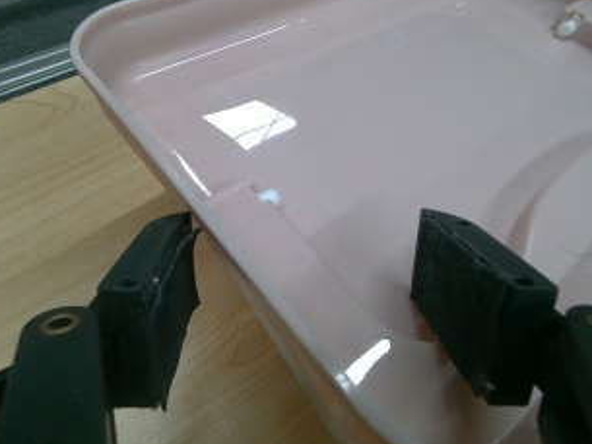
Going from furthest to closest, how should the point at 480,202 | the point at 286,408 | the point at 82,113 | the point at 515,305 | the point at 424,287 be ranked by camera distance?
the point at 82,113
the point at 286,408
the point at 480,202
the point at 424,287
the point at 515,305

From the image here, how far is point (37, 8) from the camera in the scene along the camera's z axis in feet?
3.454

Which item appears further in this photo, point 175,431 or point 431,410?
point 175,431

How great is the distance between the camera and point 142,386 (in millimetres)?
69

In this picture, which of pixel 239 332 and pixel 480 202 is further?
pixel 239 332

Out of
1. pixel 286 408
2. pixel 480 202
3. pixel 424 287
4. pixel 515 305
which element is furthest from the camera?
pixel 286 408

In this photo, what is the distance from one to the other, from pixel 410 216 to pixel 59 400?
0.114m

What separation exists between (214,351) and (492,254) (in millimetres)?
132

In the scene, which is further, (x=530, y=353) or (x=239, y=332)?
(x=239, y=332)

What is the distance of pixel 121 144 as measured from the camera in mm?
220

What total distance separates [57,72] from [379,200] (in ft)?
3.591

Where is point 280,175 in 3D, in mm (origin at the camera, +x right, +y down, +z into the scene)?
(-6, -16, 146)

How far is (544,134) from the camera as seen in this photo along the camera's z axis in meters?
0.176

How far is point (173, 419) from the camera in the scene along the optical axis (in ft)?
0.540

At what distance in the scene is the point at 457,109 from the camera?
18.0cm

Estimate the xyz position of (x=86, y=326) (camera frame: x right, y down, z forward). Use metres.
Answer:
(-0.033, 0.016, 0.063)

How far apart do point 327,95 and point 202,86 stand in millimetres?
50

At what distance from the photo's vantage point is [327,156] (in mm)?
157

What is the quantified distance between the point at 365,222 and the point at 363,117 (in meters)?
0.056

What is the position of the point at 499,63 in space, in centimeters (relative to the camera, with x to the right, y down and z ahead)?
(9.0, -7.1, 19.3)

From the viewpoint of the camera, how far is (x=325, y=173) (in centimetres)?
15.0

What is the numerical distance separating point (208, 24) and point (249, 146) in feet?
0.183

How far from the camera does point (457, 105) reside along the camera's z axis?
0.594ft
